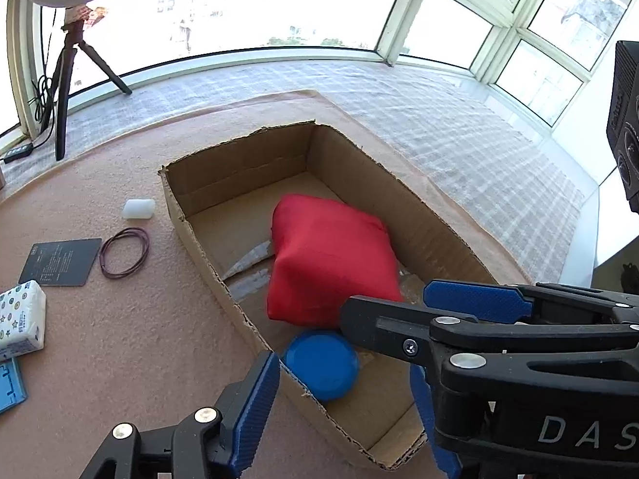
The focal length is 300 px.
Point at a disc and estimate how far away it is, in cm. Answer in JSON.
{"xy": [319, 363], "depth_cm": 18.7}
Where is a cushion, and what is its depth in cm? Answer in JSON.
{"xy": [328, 258], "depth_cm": 19.5}
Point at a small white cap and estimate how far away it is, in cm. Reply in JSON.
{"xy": [138, 208], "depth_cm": 22.2}
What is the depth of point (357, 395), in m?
0.203
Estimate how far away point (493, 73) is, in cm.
105.6
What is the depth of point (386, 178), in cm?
25.5
